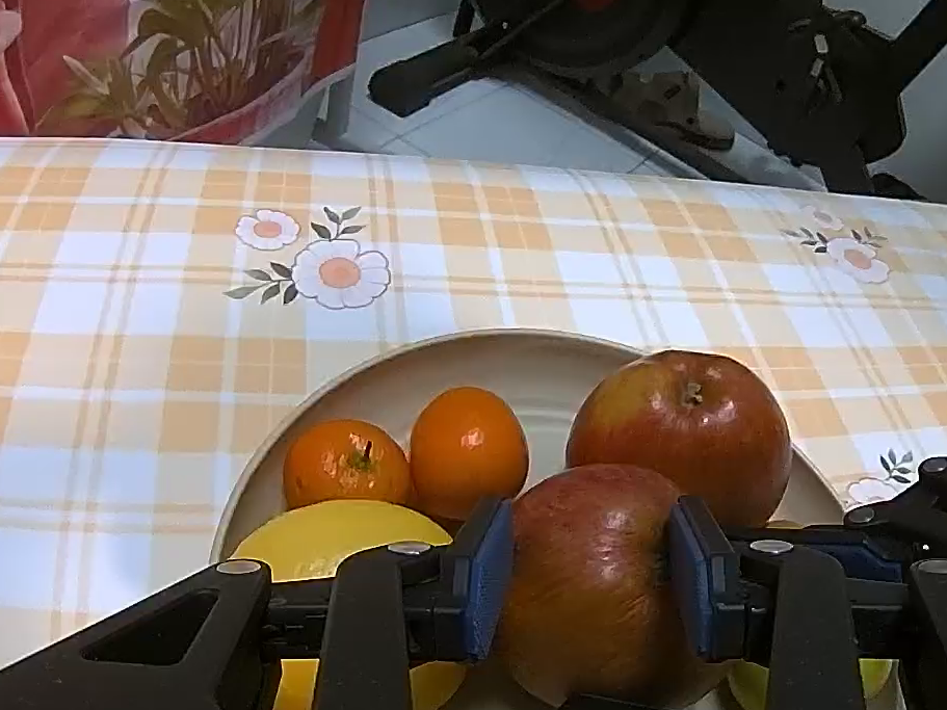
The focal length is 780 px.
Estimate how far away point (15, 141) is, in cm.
29.7
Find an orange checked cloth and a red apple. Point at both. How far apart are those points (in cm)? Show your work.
Orange checked cloth: pixel (33, 356), depth: about 22.0 cm
Red apple: pixel (686, 417), depth: about 21.1 cm
Gap across the image: about 21.9 cm
Depth gap = 22.0 - 21.1 = 0.9 cm
Straight-line distance = sqrt(gap across the image^2 + depth gap^2) = sqrt(21.9^2 + 0.9^2) = 21.9 cm
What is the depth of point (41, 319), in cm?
23.1
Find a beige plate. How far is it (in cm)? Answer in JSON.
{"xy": [542, 370], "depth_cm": 25.8}
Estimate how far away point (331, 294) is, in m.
0.28
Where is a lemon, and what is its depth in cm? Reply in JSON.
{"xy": [305, 544], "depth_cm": 15.6}
